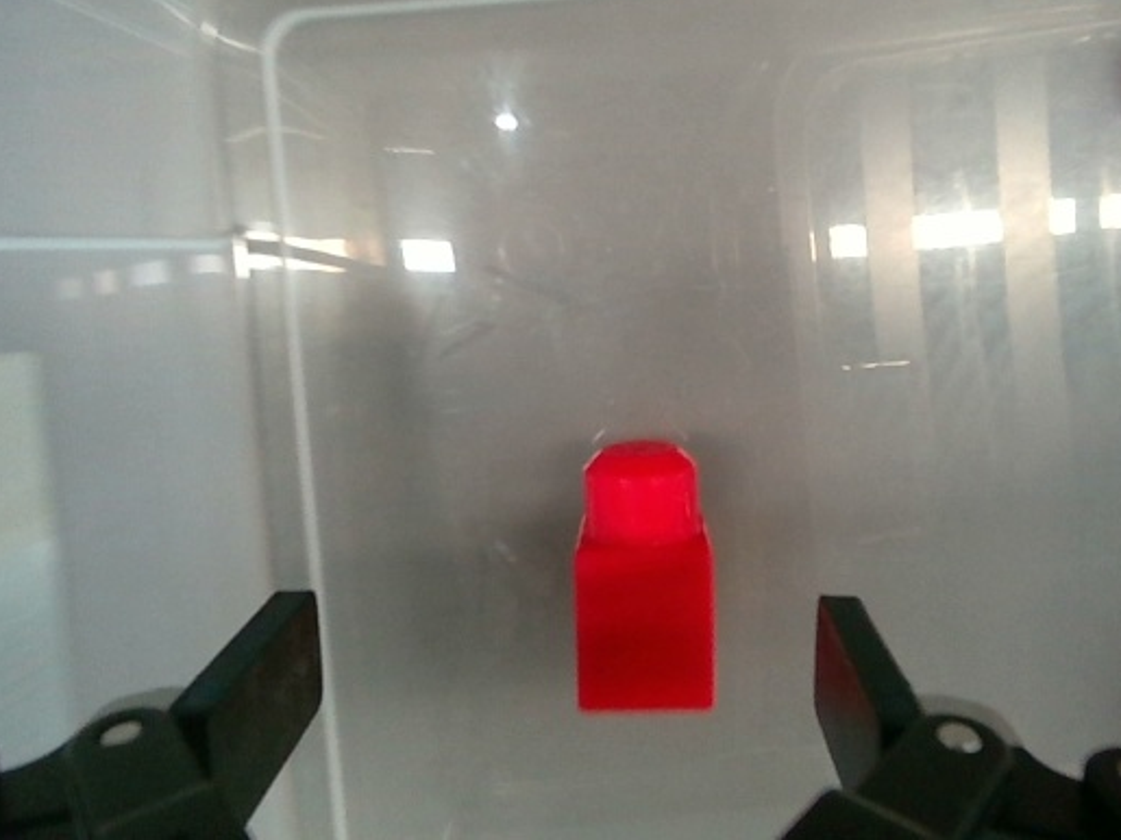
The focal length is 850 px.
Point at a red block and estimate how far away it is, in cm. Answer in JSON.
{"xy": [645, 586], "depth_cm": 18.3}
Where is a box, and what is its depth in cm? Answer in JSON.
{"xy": [464, 362], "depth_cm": 22.2}
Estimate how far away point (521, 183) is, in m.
0.22
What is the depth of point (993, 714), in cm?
22.1
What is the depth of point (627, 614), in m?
0.18
